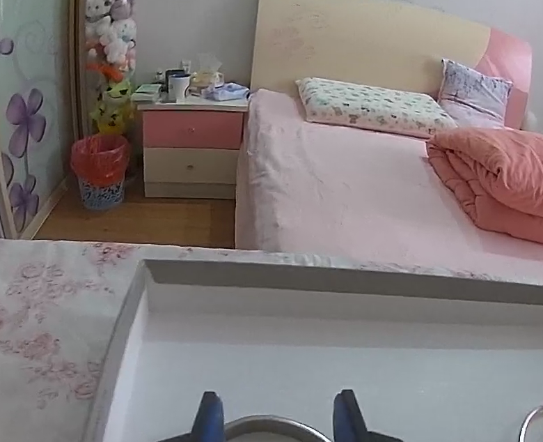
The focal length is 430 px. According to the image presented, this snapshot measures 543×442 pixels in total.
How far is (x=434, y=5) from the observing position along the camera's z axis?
188.3 centimetres

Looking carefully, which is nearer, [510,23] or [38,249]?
[38,249]

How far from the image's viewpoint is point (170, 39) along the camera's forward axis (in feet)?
6.28

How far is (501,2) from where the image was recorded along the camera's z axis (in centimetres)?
185.5

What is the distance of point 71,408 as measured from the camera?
6.52 inches

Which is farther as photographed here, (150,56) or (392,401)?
(150,56)

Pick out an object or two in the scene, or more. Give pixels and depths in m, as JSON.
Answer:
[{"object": "tray", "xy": [372, 292], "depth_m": 0.229}]

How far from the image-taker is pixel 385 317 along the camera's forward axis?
23.2 cm

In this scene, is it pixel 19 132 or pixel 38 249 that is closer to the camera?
pixel 38 249

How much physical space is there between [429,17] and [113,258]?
209.5 cm

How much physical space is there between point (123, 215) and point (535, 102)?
91.35 inches

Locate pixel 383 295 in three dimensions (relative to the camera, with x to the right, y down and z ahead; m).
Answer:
(0.062, 0.041, 0.230)

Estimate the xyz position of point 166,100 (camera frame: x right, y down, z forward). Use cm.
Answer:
(-44.3, -53.0, 175.7)

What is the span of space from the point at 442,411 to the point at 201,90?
1.85 meters

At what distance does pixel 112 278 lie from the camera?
0.831 feet

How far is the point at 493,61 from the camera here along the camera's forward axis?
1938 mm

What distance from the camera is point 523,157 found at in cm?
102.0

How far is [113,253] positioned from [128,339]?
0.11 meters
